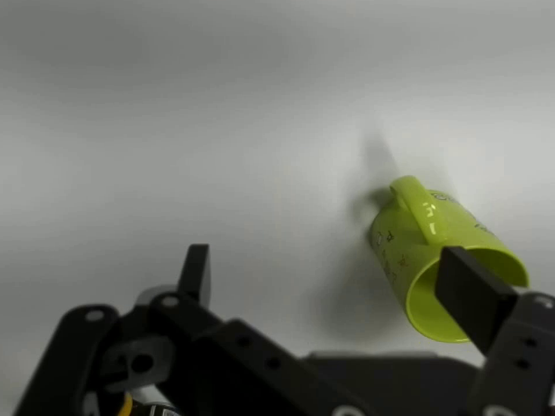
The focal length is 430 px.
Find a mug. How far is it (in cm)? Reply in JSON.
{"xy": [398, 251], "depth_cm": 31.8}
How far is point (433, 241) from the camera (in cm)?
29.0
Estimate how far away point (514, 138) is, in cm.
34.3
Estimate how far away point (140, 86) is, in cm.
32.6
